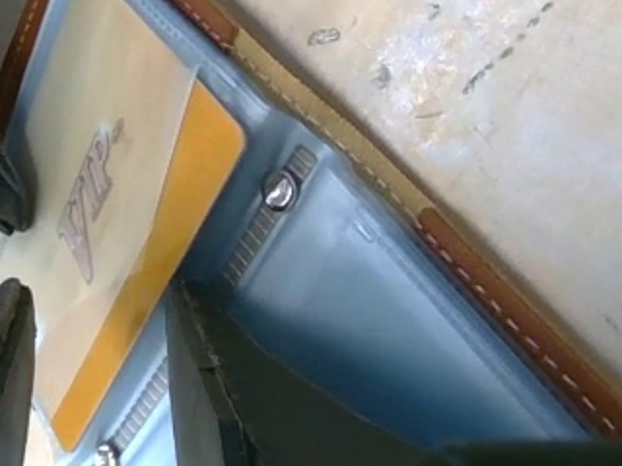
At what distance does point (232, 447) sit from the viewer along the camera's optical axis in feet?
0.275

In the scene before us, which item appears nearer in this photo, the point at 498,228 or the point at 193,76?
the point at 498,228

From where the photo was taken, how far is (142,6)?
5.78 inches

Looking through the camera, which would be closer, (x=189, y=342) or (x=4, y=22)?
(x=189, y=342)

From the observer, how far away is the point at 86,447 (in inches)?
6.69

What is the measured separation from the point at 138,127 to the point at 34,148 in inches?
1.51

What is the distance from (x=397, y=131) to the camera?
5.01 inches

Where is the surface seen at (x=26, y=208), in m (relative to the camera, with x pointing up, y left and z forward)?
(0.005, 0.061, 0.175)

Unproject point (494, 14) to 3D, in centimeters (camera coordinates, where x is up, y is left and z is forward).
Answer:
(2.9, -2.3, 11.6)

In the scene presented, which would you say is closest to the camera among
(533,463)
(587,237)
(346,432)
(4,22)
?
(533,463)

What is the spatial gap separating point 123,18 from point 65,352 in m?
0.070

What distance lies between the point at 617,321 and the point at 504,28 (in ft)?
0.128

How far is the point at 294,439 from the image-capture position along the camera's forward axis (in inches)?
3.23

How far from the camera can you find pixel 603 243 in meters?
0.110

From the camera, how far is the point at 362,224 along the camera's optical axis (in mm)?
123

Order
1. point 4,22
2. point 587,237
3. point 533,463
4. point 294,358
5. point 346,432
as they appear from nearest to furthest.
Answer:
1. point 533,463
2. point 346,432
3. point 587,237
4. point 294,358
5. point 4,22

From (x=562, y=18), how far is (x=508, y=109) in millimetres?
13

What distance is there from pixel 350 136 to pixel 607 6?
39mm

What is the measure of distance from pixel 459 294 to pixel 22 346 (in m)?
0.064

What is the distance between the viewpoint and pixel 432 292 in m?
0.117

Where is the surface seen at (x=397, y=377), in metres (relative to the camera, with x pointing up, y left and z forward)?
(-0.020, -0.011, 0.121)

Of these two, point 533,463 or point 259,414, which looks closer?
point 533,463

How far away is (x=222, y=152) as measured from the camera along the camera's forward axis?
0.135 meters
